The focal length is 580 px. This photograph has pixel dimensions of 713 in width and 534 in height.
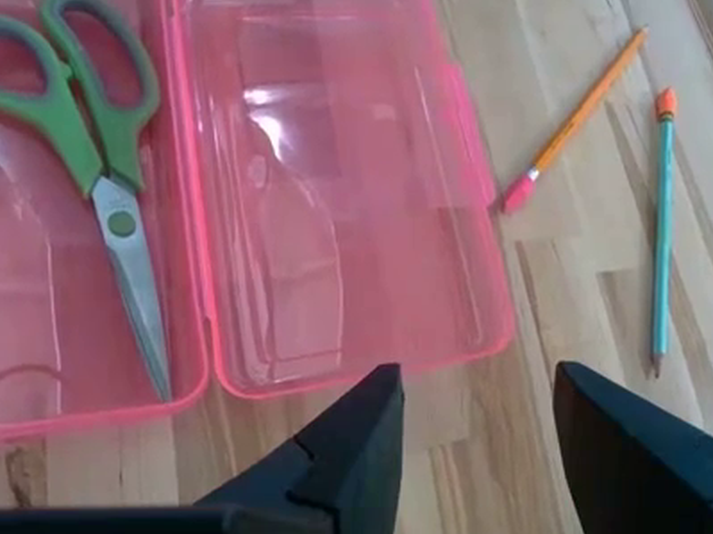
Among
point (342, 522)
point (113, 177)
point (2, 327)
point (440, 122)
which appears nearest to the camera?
point (342, 522)

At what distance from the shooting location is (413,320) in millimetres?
281

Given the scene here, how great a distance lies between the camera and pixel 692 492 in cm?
5.6

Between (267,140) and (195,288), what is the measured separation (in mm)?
85

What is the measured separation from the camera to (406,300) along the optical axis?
28.4cm

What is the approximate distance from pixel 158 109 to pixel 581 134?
240 mm

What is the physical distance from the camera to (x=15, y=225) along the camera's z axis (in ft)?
0.841

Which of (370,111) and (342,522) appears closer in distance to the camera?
(342,522)

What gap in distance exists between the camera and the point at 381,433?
0.076 meters

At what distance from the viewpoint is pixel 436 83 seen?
0.336 metres

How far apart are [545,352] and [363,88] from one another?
0.174 m

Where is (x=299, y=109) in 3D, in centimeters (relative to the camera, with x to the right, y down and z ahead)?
(-2.8, -8.2, 30.9)

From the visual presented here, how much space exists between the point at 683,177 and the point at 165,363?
326 millimetres

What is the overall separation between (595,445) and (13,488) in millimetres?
223

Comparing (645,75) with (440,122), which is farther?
(645,75)

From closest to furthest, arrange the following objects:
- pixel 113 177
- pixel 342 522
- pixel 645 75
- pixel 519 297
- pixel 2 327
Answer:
pixel 342 522 → pixel 2 327 → pixel 113 177 → pixel 519 297 → pixel 645 75

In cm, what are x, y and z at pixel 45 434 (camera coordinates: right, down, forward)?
(-11.7, 6.4, 23.3)

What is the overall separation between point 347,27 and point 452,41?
65 millimetres

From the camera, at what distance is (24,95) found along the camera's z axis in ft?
0.867

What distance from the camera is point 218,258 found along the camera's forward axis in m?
0.272

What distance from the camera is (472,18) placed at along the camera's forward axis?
0.360m

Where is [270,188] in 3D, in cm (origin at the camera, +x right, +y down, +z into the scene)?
(-4.0, -3.8, 28.9)

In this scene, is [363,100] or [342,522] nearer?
[342,522]
